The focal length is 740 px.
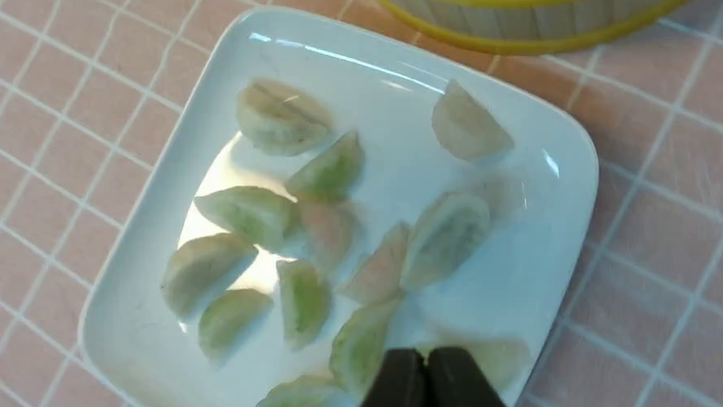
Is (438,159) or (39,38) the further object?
(39,38)

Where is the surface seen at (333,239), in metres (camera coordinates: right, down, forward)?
(-0.015, 0.019, 0.395)

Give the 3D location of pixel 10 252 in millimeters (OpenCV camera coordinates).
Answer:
(-221, 31, 482)

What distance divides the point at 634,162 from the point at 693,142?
0.03m

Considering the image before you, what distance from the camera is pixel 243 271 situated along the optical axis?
41.9 cm

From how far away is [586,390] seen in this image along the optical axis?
0.35 m

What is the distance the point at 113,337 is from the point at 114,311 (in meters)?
0.01

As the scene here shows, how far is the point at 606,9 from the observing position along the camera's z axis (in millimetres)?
350

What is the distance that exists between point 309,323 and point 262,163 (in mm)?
98

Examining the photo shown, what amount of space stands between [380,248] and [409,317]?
0.04m

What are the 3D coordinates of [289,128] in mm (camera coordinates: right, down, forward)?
(-39, -41, 406)

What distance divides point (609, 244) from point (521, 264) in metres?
0.04

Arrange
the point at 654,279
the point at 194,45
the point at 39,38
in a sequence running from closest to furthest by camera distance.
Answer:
the point at 654,279
the point at 194,45
the point at 39,38

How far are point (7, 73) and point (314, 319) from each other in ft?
0.93

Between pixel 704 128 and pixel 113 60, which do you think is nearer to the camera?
pixel 704 128

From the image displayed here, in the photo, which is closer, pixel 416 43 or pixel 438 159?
pixel 438 159

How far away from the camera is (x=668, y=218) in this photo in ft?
1.18

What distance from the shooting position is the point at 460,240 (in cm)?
37.2

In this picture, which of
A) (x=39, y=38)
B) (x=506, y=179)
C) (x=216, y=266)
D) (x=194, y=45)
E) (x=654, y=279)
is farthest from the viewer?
(x=39, y=38)

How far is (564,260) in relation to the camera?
0.35m

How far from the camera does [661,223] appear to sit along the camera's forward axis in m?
0.36

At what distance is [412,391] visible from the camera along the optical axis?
0.10 m

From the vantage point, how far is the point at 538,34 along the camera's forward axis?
37.2 centimetres
